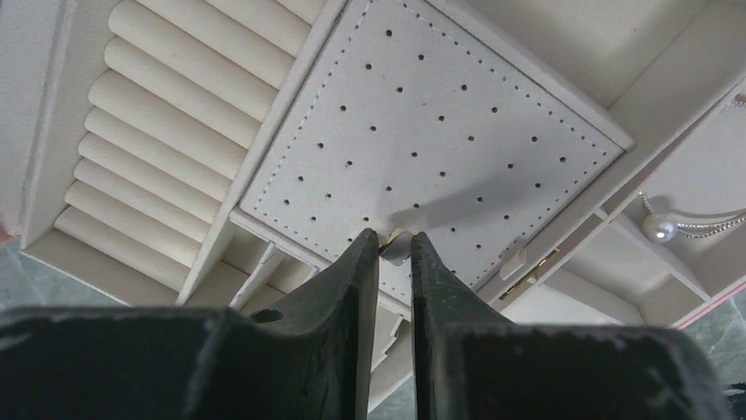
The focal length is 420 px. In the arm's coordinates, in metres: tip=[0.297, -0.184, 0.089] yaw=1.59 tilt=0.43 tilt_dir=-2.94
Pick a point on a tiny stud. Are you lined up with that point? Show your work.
Tiny stud: pixel (397, 249)
Going straight down, the gripper lands at: (400, 222)
Offset right in the picture: about 0.000 m
Offset up in the picture: about -0.008 m
Picture right, in the arm's axes = (cos(yaw), sin(yaw)) = (cos(1.59), sin(1.59)) = (-0.019, 1.000)
Picture up, in the arm's axes = (-sin(yaw), cos(yaw)) = (-1.000, -0.019)
Move = offset right * picture right + offset up * picture up = 0.000 * (-0.019, 1.000) + (-0.008) * (-1.000, -0.019) = (0.008, 0.000) m
Goal = tip + move = (0.297, -0.184) + (0.008, 0.000) = (0.305, -0.184) m
Length of the move = sqrt(0.008^2 + 0.000^2) = 0.008 m
Lined up (within 0.02 m)? 0.008 < 0.02, so yes
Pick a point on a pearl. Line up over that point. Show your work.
Pearl: pixel (659, 230)
Going straight down, the gripper lands at: (400, 222)
Offset right in the picture: about 0.123 m
Offset up in the picture: about -0.029 m
Picture right, in the arm's axes = (cos(yaw), sin(yaw)) = (cos(1.59), sin(1.59)) = (-0.019, 1.000)
Picture up, in the arm's axes = (-sin(yaw), cos(yaw)) = (-1.000, -0.019)
Move = offset right * picture right + offset up * picture up = 0.123 * (-0.019, 1.000) + (-0.029) * (-1.000, -0.019) = (0.027, 0.124) m
Goal = tip + move = (0.297, -0.184) + (0.027, 0.124) = (0.324, -0.060) m
Length of the move = sqrt(0.027^2 + 0.124^2) = 0.127 m
Lined up already (within 0.02 m)? 0.127 >= 0.02, so no
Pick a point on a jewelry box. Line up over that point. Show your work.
Jewelry box: pixel (676, 8)
Going straight down, the gripper lands at: (400, 222)
Offset right in the picture: about 0.091 m
Offset up in the picture: about 0.074 m
Picture right, in the arm's axes = (cos(yaw), sin(yaw)) = (cos(1.59), sin(1.59)) = (-0.019, 1.000)
Picture up, in the arm's axes = (-sin(yaw), cos(yaw)) = (-1.000, -0.019)
Move = offset right * picture right + offset up * picture up = 0.091 * (-0.019, 1.000) + 0.074 * (-1.000, -0.019) = (-0.076, 0.090) m
Goal = tip + move = (0.297, -0.184) + (-0.076, 0.090) = (0.221, -0.094) m
Length of the move = sqrt((-0.076)^2 + 0.090^2) = 0.118 m
Lined up already (within 0.02 m)? 0.118 >= 0.02, so no
